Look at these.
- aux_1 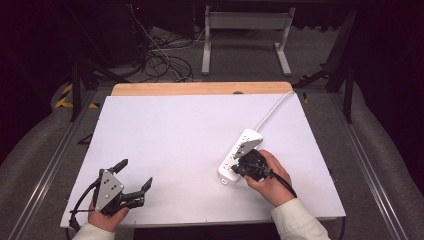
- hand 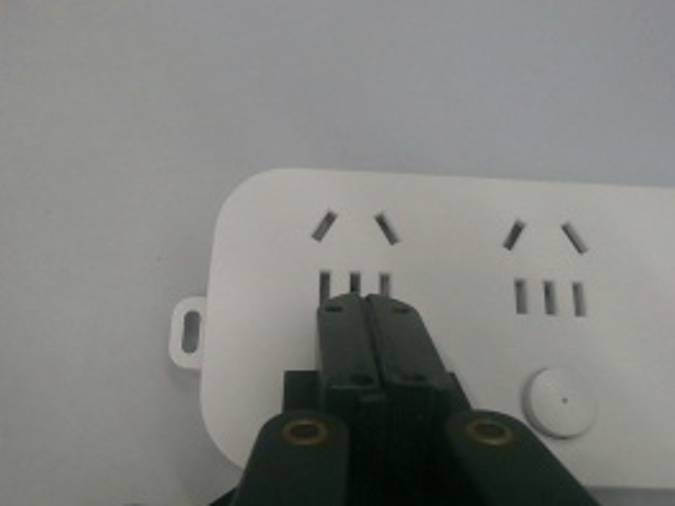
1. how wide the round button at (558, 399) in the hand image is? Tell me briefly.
Around 0.6 inches, I'd say.
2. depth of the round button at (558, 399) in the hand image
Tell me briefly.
Somewhere near 4.4 inches.
